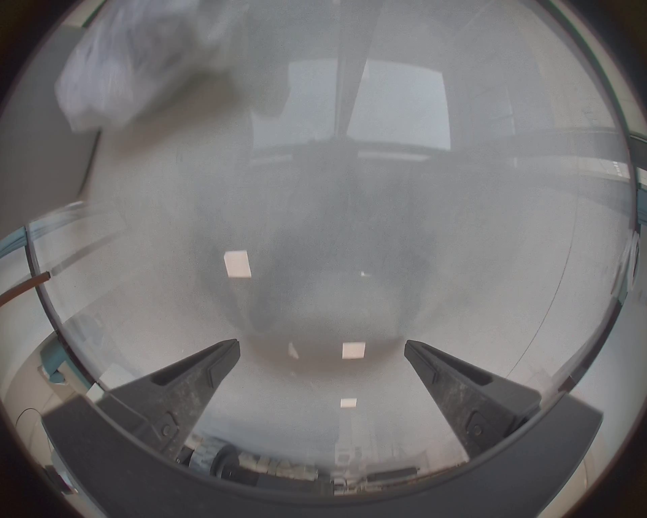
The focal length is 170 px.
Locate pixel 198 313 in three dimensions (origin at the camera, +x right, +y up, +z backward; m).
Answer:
(-0.085, -0.036, -0.103)

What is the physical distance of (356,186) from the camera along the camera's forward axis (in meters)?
0.076

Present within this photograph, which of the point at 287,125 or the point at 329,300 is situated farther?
the point at 329,300

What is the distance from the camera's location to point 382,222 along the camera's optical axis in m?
0.081

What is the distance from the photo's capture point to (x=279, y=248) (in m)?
0.087

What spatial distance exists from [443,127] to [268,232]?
101mm

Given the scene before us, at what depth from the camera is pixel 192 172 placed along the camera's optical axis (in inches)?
2.87

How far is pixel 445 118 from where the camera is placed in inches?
2.30

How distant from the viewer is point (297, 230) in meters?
0.084

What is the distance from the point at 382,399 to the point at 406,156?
0.183 metres

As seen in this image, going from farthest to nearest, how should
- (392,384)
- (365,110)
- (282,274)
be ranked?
(392,384) → (282,274) → (365,110)

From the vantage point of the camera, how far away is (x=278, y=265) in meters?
0.090

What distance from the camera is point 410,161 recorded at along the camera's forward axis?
0.226 feet

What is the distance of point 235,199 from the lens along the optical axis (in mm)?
79

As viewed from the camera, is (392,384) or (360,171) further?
(392,384)

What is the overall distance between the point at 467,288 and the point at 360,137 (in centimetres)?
10.5

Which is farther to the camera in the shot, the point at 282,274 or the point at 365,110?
the point at 282,274

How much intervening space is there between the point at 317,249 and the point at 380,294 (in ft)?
0.141

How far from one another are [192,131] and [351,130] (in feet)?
0.264

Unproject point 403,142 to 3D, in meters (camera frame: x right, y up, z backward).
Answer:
(0.037, 0.054, -0.066)

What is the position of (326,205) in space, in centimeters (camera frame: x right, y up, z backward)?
(0.2, 2.5, -8.0)

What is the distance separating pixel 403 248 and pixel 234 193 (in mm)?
89

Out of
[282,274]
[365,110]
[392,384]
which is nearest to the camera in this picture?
[365,110]
